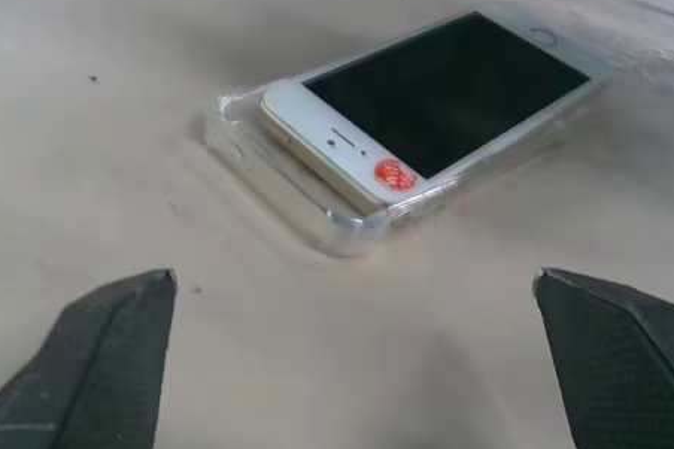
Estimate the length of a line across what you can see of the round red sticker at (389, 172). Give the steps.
Physical span ≈ 1.0 cm
Edges: (378, 163), (409, 188)
Span in the image = sqrt((409 - 378)^2 + (188 - 163)^2) = 40 px
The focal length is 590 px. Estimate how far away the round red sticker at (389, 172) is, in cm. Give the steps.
Depth = focal length * physical span / span in the image = 590 * 1.0 / 40 = 14.8 cm
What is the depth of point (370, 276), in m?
0.135
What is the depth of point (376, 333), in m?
0.123
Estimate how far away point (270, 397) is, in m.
0.105
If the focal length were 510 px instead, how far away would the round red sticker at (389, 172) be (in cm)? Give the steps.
Depth = focal length * physical span / span in the image = 510 * 1.0 / 40 = 12.8 cm
